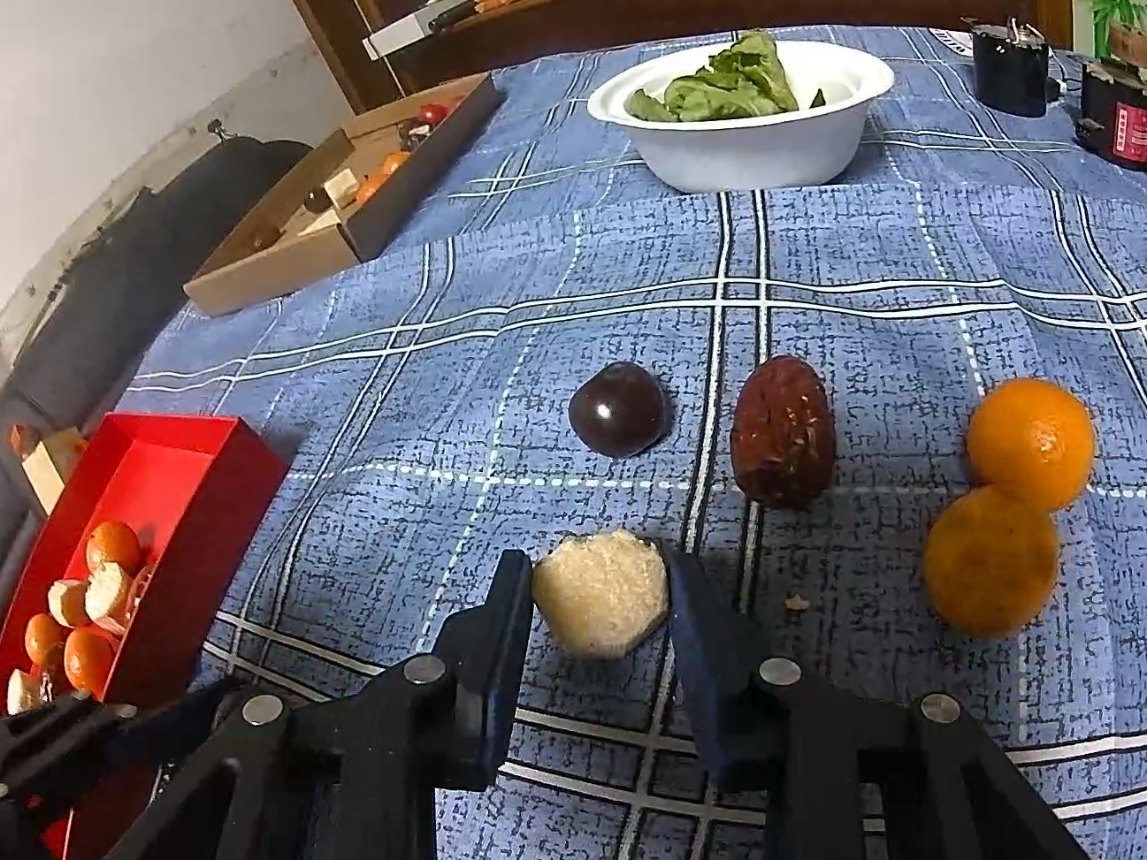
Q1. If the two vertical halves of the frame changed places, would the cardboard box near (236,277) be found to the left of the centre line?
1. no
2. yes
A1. 1

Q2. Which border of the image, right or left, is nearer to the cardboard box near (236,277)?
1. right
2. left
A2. 2

